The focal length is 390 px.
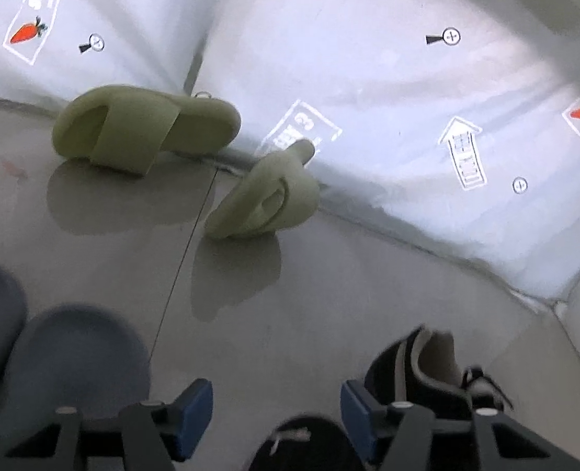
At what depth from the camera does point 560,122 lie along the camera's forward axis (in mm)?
524

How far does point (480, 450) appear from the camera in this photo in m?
0.07

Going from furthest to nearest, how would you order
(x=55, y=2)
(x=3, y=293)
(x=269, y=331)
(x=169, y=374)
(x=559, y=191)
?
(x=559, y=191), (x=55, y=2), (x=269, y=331), (x=169, y=374), (x=3, y=293)

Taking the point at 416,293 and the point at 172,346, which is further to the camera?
the point at 416,293

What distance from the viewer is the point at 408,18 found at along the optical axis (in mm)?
466

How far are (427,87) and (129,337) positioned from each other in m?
0.50

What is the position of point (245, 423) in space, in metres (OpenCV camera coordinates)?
(-0.033, 0.140, 0.268)

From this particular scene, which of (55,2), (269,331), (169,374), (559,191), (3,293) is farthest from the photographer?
(559,191)

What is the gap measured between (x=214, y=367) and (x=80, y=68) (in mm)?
475

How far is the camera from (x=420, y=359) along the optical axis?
0.965ft

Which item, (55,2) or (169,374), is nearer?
(169,374)

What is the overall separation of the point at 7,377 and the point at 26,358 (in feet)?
0.06

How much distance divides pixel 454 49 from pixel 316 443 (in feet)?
1.73

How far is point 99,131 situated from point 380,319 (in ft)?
1.29

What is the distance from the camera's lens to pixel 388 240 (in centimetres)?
61.3

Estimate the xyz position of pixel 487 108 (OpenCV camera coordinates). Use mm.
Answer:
(302, -205, 531)

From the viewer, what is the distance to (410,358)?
0.29 m

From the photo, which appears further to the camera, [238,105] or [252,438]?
[238,105]

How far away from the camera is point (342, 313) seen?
420 millimetres

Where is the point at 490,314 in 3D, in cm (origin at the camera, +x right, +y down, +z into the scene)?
(33.6, 12.1, 58.4)

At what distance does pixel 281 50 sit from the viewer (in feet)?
1.64

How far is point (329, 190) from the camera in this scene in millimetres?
617

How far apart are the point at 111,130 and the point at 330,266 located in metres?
0.31
